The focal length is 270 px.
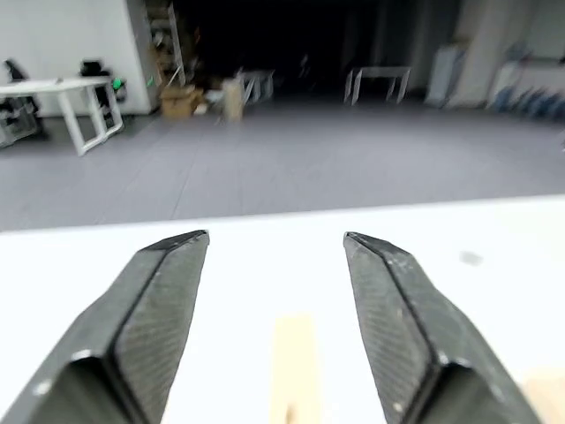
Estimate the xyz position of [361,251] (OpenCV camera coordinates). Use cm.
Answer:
(2.5, 0.8, 8.4)

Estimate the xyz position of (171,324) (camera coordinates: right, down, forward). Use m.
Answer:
(-0.029, 0.025, 0.069)

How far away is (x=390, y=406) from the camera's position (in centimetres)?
6.1

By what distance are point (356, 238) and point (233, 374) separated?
205 millimetres

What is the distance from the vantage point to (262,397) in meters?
0.219

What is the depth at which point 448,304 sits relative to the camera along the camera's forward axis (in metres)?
0.059

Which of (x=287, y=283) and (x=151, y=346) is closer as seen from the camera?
(x=151, y=346)

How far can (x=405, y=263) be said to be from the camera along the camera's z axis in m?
0.069

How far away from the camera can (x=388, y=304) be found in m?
0.064

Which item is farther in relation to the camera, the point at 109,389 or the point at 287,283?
the point at 287,283

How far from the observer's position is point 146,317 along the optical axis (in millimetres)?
59

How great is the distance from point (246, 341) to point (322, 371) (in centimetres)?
7.8

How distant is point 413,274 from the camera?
6.5 cm

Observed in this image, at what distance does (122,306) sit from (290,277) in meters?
0.293

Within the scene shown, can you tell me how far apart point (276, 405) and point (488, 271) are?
319 mm

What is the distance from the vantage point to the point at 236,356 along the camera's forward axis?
0.252 meters

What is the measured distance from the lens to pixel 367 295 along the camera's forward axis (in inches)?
3.03

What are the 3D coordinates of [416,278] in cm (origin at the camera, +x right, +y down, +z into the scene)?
(3.2, 1.3, 6.4)

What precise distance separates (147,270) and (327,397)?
0.211m

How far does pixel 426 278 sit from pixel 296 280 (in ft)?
0.917

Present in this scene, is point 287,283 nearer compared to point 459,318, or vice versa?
point 459,318
